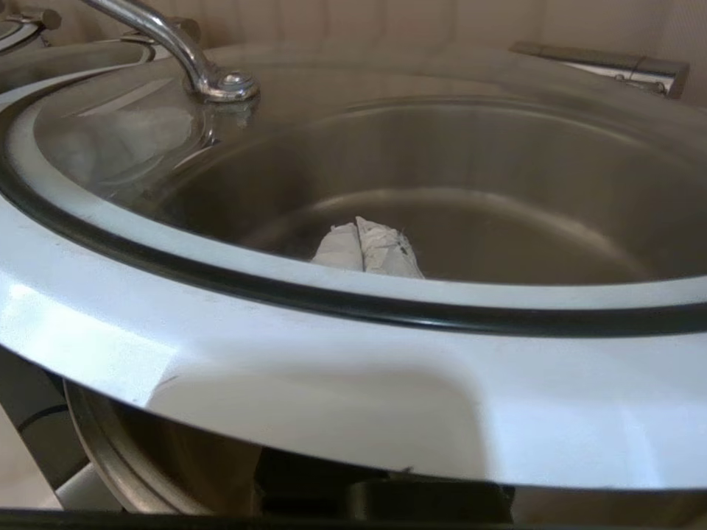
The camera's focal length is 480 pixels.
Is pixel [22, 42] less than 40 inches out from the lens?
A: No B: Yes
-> B
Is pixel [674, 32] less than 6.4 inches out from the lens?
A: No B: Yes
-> A
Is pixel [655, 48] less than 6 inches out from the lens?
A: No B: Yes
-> A
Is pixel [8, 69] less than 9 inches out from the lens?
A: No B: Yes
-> A
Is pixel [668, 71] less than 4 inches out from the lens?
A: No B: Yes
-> A
